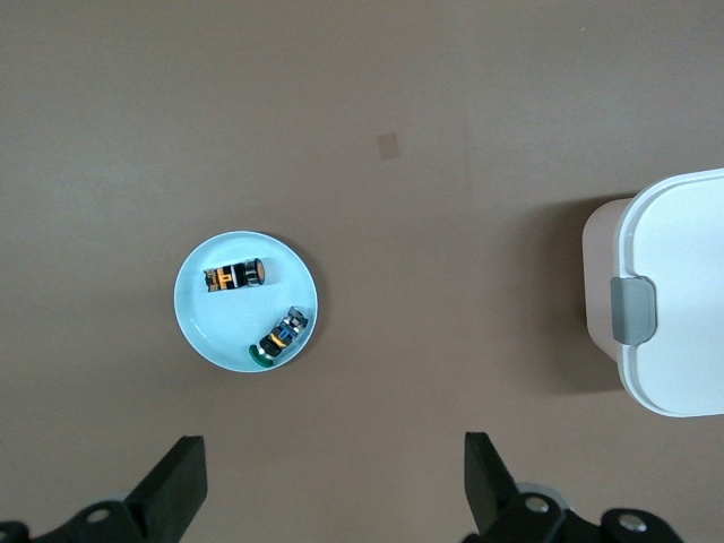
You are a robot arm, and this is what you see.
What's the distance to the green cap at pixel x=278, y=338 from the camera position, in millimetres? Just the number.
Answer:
546
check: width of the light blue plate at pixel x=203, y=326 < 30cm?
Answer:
Yep.
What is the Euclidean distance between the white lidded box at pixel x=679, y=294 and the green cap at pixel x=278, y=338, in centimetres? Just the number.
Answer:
42.8
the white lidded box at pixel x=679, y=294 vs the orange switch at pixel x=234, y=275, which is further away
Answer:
orange switch
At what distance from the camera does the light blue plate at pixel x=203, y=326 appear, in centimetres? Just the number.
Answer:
58.1
